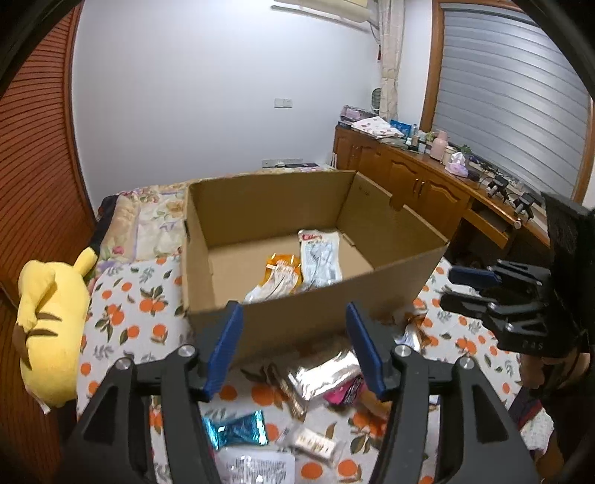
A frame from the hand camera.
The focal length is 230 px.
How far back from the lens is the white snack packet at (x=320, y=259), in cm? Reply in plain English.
Measured from the camera, the white snack packet at (x=320, y=259) is 37.0 cm away.
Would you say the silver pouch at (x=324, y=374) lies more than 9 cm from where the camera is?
Yep
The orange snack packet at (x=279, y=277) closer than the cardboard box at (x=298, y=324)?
Nope
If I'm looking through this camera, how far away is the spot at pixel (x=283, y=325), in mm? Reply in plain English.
Relative to the camera, the spot at pixel (x=283, y=325) sits at a depth of 200 mm.
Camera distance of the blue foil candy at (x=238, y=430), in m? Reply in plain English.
The estimated depth of the blue foil candy at (x=238, y=430) from the camera is 0.164 m.
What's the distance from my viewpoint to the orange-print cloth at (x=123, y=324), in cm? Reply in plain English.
From the viewpoint of this photo, the orange-print cloth at (x=123, y=324) is 24.4 cm away.
